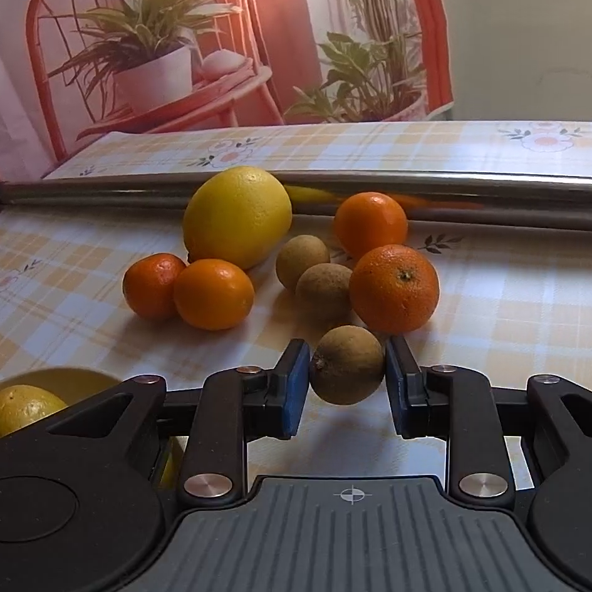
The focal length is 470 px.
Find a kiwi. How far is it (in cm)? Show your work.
Location: (321, 291)
Opposite edges: (322, 320), (324, 264)
Apparent size = sqrt((324 - 322)^2 + (320 - 264)^2) = 56 px
Real size ≈ 2.5 cm
Depth = focal length * real size / apparent size = 470 * 2.5 / 56 = 21.0 cm
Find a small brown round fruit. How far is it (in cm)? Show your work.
Location: (349, 359)
Opposite edges: (347, 326), (347, 405)
Apparent size = 405 - 326 = 79 px
Real size ≈ 2.3 cm
Depth = focal length * real size / apparent size = 470 * 2.3 / 79 = 13.7 cm
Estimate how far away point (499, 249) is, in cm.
22.9
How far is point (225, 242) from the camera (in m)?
0.234
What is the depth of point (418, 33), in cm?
102.1
